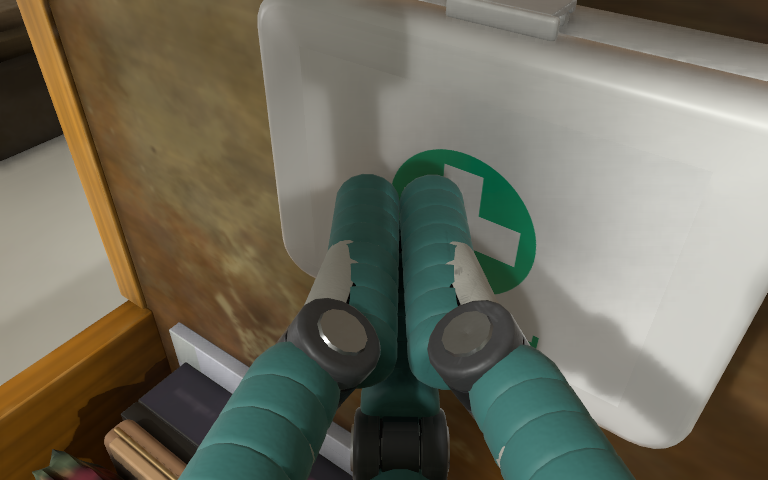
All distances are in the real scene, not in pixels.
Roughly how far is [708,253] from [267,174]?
7.07 inches

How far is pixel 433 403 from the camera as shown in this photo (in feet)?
0.344

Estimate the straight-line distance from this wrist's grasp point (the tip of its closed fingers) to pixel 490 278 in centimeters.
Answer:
3.9

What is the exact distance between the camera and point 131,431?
0.347 m

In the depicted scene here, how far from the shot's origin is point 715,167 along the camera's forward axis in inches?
4.37

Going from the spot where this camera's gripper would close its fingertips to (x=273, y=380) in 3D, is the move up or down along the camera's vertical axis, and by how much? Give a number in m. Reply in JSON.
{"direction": "down", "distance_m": 0.018}

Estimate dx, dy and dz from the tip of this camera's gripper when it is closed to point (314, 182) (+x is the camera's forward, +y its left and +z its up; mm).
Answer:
(51, 24, 17)

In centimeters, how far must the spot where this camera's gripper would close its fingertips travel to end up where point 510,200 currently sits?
3.0

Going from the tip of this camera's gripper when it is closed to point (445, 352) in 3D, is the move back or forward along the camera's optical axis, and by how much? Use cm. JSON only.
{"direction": "back", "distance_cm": 4.0}

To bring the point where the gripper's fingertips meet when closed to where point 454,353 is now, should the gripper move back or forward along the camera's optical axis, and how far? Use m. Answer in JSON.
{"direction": "back", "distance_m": 0.042}

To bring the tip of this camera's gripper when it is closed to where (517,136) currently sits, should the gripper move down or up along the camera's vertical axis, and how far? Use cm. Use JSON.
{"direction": "up", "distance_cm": 2.2}

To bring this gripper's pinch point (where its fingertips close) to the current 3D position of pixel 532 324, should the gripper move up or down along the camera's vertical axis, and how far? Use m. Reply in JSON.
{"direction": "down", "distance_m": 0.022}

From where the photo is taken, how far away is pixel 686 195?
0.117 metres

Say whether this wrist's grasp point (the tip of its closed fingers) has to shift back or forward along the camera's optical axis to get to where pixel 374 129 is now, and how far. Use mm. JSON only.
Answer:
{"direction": "forward", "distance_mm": 26}

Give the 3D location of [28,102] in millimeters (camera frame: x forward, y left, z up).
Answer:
(1008, 583, 226)

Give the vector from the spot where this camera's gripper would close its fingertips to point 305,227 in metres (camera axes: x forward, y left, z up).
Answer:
(0.066, 0.028, 0.004)

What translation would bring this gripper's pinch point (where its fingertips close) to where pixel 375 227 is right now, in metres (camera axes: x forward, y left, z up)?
(-0.014, 0.005, 0.003)

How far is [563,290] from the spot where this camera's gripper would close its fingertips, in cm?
4.4

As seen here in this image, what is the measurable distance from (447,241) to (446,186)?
19mm

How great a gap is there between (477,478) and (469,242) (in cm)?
19.9
